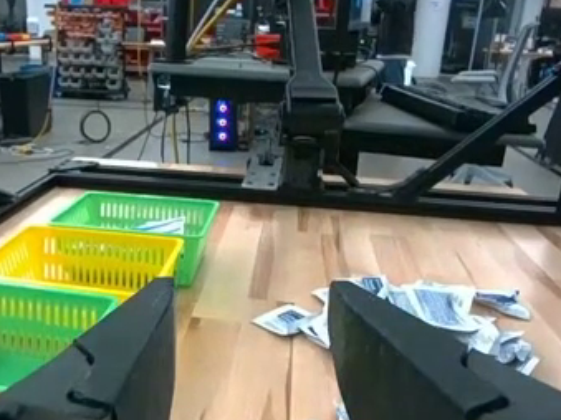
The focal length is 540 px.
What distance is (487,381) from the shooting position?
70mm

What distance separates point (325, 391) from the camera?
38.5cm

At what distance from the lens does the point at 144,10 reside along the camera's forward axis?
4.470 m

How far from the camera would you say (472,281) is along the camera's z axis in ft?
1.930

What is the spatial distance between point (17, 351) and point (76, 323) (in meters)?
0.055

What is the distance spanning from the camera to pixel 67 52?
4.398 metres

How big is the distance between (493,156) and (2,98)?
3.583 meters

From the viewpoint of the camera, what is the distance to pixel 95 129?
4.150 m

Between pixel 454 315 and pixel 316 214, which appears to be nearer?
pixel 454 315

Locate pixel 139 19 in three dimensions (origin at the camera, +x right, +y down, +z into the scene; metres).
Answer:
(-1.189, -1.615, 4.399)

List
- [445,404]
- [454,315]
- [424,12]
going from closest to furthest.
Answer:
[445,404], [454,315], [424,12]

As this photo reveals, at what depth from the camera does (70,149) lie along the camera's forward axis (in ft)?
12.113

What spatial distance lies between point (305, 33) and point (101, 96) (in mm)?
4241

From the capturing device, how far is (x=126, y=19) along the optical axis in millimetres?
4477

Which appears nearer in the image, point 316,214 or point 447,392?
point 447,392

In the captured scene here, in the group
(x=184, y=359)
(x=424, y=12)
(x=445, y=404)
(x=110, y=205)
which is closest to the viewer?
(x=445, y=404)

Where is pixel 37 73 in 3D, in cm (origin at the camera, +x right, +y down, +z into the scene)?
(-178.0, -100.3, 372.2)

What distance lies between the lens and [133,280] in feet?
1.610

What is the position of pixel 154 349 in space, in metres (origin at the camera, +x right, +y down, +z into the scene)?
(-0.018, 0.020, 0.077)

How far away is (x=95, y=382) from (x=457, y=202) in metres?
0.779

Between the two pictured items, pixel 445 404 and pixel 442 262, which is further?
pixel 442 262

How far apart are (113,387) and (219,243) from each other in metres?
0.569

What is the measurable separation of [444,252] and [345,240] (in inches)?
4.48
